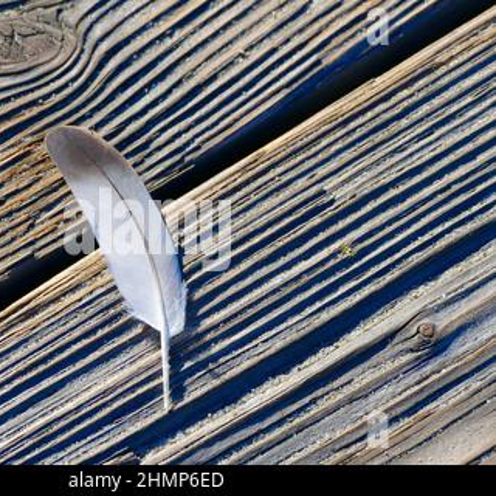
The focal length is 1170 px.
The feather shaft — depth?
42.3 centimeters
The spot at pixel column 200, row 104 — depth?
41.8 centimeters
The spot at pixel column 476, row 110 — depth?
42.0 centimeters
